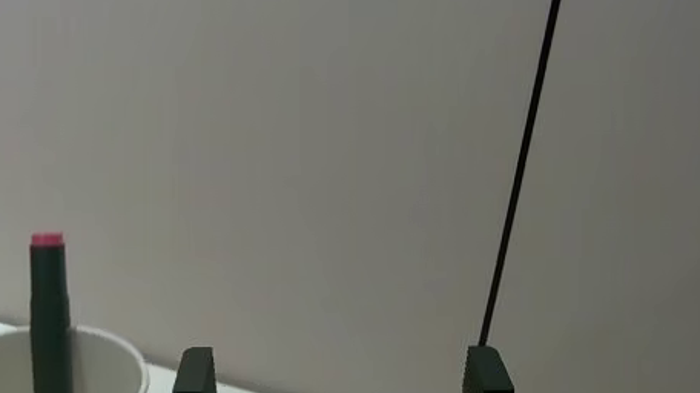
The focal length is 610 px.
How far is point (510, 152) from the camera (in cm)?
32.4
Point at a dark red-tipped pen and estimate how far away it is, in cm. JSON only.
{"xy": [48, 267], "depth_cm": 25.6}
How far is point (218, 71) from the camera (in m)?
0.357
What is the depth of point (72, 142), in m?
0.406
